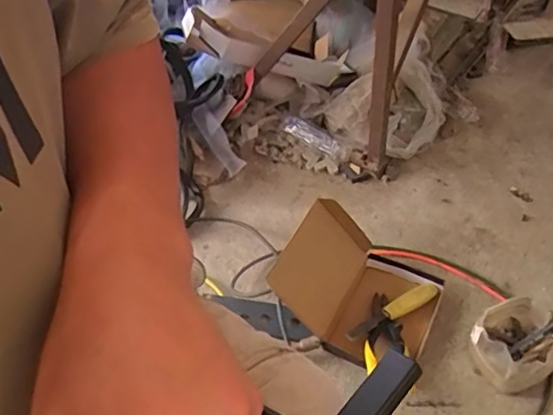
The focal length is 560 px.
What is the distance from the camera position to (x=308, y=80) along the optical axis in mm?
1215

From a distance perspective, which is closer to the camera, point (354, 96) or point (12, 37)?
point (12, 37)

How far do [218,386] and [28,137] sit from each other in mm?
141

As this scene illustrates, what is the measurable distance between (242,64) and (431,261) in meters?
0.58

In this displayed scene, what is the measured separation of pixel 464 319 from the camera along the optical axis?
3.023 feet

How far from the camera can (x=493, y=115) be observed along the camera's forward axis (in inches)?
50.13

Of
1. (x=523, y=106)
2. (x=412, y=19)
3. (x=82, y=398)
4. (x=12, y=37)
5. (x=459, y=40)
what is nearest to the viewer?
(x=82, y=398)

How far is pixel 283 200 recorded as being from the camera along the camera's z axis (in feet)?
3.80

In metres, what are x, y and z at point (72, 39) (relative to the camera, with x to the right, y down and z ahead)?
(-0.117, -0.097, 0.334)

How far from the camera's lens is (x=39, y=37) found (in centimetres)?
27.5

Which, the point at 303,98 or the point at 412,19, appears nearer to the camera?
the point at 412,19

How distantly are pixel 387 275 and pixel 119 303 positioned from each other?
79.6 cm

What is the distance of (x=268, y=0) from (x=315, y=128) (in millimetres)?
639

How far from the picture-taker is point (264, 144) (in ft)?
4.06

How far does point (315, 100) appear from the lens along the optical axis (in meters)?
1.22

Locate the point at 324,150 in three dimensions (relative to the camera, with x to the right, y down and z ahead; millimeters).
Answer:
(103, -122, 1194)

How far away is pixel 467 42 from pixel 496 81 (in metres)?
0.17

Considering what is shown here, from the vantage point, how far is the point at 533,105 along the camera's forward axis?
4.210 feet

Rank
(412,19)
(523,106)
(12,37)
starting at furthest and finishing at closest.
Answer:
(523,106) → (412,19) → (12,37)

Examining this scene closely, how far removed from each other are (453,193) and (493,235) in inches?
4.87

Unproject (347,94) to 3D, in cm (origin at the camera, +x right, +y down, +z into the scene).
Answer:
(14.9, -23.6, 116.1)

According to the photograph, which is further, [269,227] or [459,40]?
[459,40]

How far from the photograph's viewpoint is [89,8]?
33.2cm
